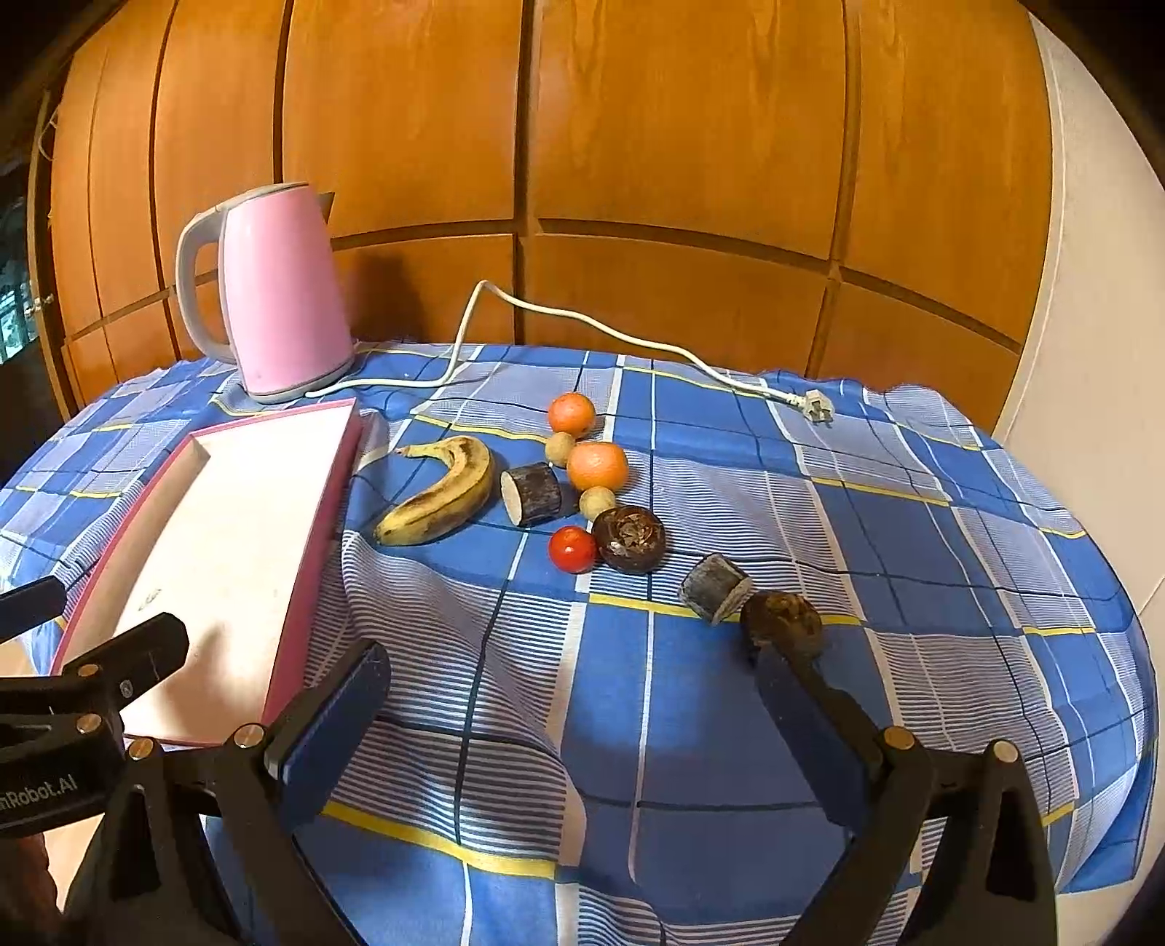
Prompt: Is the pink kettle closer to the image's left edge than to its right edge?
Response: yes

Prompt: If some code reports x(the pink kettle) > x(the dark brown round fruit near x=628, y=533) for this photo, which way across the image, left or right, does its x-axis run?
Response: left

Prompt: With scissors working up from the picture's bottom, which of the small red tomato near x=572, y=546 or the pink kettle do they reach first?
Response: the small red tomato

Prompt: With a gradient filter shading the upper part of the frame, which of the small red tomato near x=572, y=546 or the pink kettle receives heavier shading?
Response: the pink kettle

